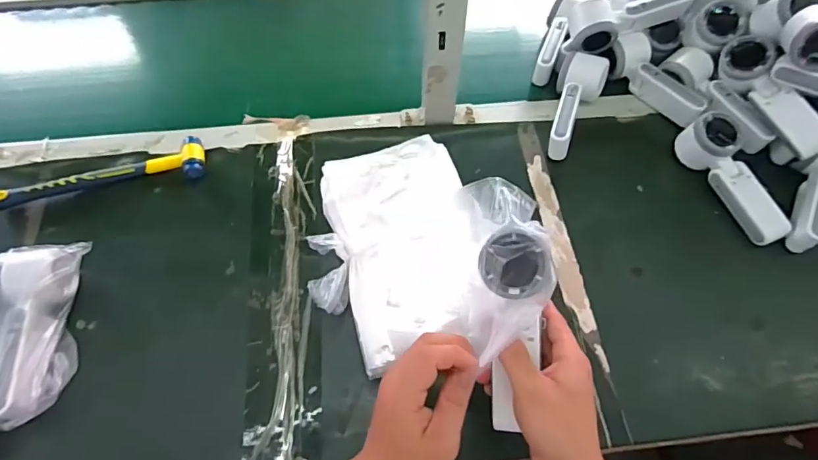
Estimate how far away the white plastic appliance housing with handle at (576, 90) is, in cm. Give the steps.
Endpoints: (591, 54), (562, 160)
True size ≈ 14.4 cm
Size in the image = √((591 − 562)² + (160 − 54)²) = 110 px
Focal length ≈ 470 px
Depth = focal length × true size / size in the image = 470 × 14.4 / 110 = 61.5 cm
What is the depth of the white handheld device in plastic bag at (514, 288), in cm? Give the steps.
Endpoints: (496, 176), (519, 433)
True size ≈ 21.6 cm
Size in the image = √((519 − 496)² + (433 − 176)²) = 258 px
Depth = focal length × true size / size in the image = 470 × 21.6 / 258 = 39.3 cm
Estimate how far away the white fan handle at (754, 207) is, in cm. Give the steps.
Endpoints: (718, 161), (777, 240)
True size ≈ 11.9 cm
Size in the image = √((777 − 718)² + (240 − 161)²) = 99 px
Depth = focal length × true size / size in the image = 470 × 11.9 / 99 = 56.5 cm
